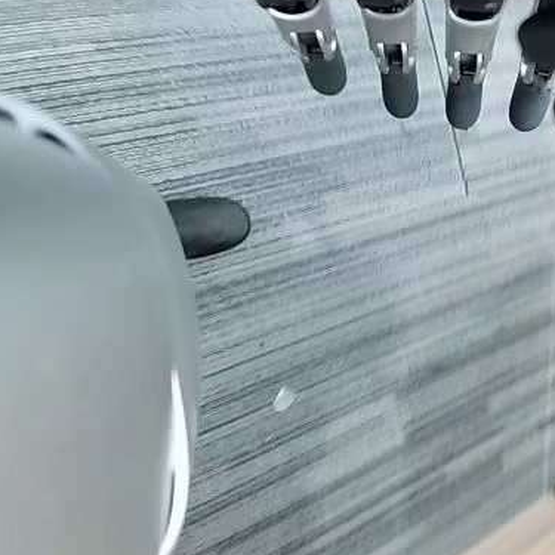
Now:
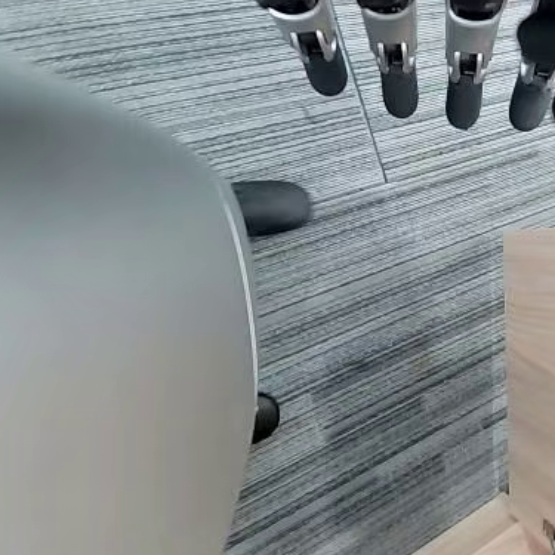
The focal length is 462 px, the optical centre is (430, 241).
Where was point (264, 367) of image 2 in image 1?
[354, 368]
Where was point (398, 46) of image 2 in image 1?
on the gripper
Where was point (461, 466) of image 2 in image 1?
[517, 466]
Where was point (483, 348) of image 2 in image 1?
[541, 356]
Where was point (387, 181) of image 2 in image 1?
[467, 193]
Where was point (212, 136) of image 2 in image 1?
[318, 144]
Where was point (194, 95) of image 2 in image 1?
[304, 103]
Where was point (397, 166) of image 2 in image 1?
[476, 179]
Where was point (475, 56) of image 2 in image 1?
on the gripper
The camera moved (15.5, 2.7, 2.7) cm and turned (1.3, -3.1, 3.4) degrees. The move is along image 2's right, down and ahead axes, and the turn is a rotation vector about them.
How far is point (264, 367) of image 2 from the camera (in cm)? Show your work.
Match in image 1: (354, 368)
Lens distortion: small
Corrected for the turn = (354, 368) rotated by (-1.3, 3.1, -3.4) degrees = (387, 382)
Parallax in x = 387 - 264 = 123 px
Pixels from centre = 387 - 430 = -43 px
Depth = (focal length * move right - pixels from centre * move ahead) / parallax = (462 * 15.5 - (-43) * 2.7) / 123 = (7161 - (-116.1)) / 123 = 7277.1 / 123 = 59.2 cm
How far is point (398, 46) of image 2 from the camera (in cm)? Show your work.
Match in image 1: it moves with the camera, so can't triangulate
Depth ≈ 15.5 cm
